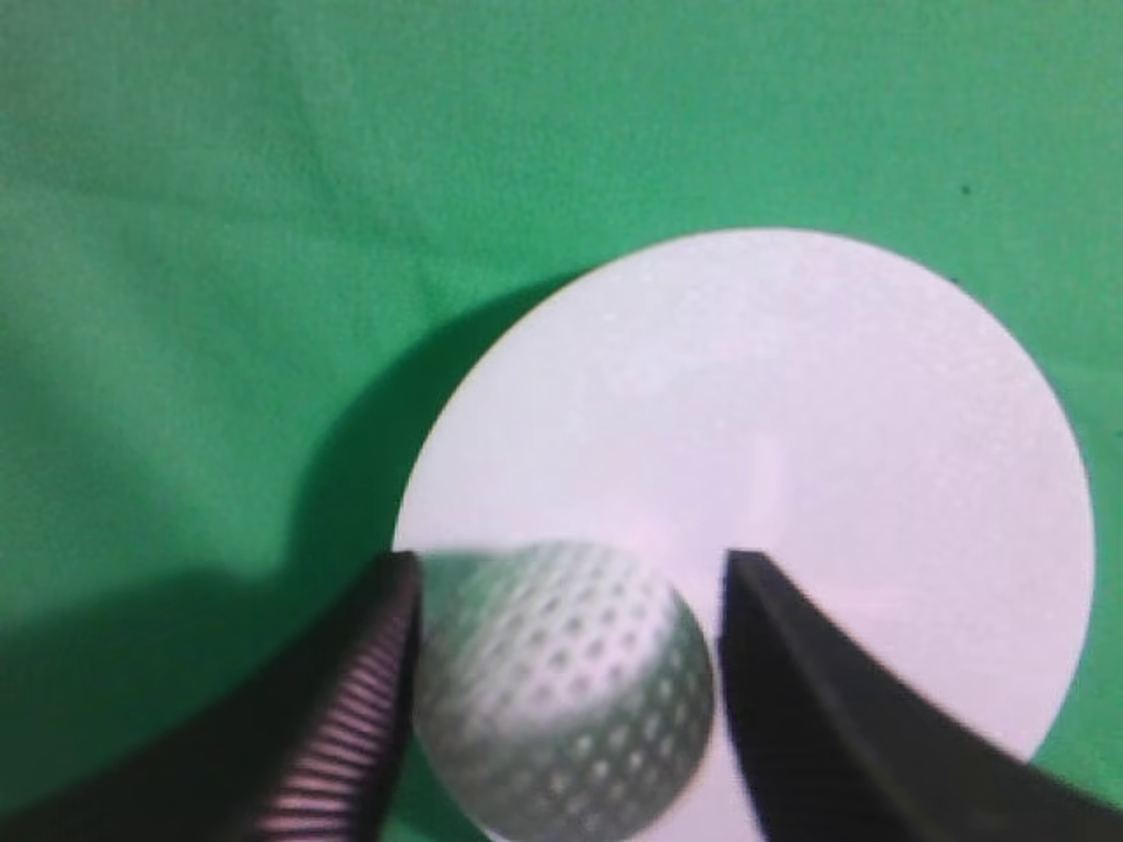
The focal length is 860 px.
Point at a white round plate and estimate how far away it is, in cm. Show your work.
Location: (793, 395)
Edges: (493, 348), (1091, 551)
Apparent size = sqrt((1091 - 493)^2 + (551 - 348)^2) = 632 px
Actual size ≈ 10.9 cm
Distance = focal length * actual size / apparent size = 860 * 10.9 / 632 = 14.8 cm
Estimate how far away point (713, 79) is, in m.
0.154
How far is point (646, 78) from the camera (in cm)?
15.5
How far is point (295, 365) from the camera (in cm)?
16.0
